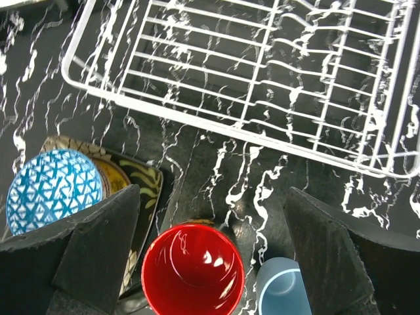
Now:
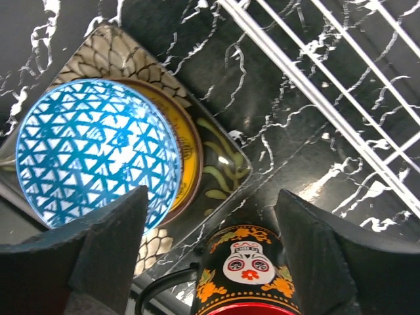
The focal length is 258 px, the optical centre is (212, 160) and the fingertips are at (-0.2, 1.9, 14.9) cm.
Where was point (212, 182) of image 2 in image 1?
[146, 197]
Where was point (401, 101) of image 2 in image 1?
[231, 98]
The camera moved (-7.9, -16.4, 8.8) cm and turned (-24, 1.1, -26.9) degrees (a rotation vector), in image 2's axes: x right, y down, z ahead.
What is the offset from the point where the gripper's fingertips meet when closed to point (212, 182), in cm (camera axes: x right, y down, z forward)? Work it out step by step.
In image 1: (146, 197)
Lens distortion: small
With the camera's turn undone = (146, 197) rotated by (24, -1.1, 26.9) degrees = (153, 53)
Parallax in y = 53 − 182 = -129 px
Pixels from centre = 53 − 160 = -107 px
Depth = (focal length × move down − pixels from centre × move ahead) / parallax = (258 × (-16.4) − (-107) × 8.8) / (-129) = (-4231.2 − (-941.6)) / (-129) = -3289.6 / (-129) = 25.5 cm
Right of the camera = (x − centre x) × depth / focal length = (212 − 212) × 25.5 / 258 = 0.0 cm
Down from the camera = (y − centre y) × depth / focal length = (182 − 160) × 25.5 / 258 = 2.2 cm
From the fingertips = (right, down, depth) − fingertips = (0.0, 2.2, 25.5) − (-0.2, 1.9, 14.9) = (0.2, 0.3, 10.6) cm
If I closed now, would that point be between the fingertips? no
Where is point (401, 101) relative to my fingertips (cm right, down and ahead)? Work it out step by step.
In image 1: (231, 98)
Lens distortion: small
With the camera's turn undone = (231, 98) rotated by (24, -1.1, 26.9) degrees = (290, -14)
Parallax in y = -14 − 101 = -115 px
Pixels from centre = -14 − 160 = -174 px
Depth = (focal length × move down − pixels from centre × move ahead) / parallax = (258 × (-16.4) − (-174) × 8.8) / (-115) = (-4231.2 − (-1531.2)) / (-115) = -2700 / (-115) = 23.5 cm
Right of the camera ≈ 17.5 cm
Down from the camera ≈ -5.5 cm
From the fingertips = (right, down, depth) − fingertips = (17.5, -5.5, 23.5) − (-0.2, 1.9, 14.9) = (17.7, -7.4, 8.6) cm
If I closed now, would that point be between the fingertips? no
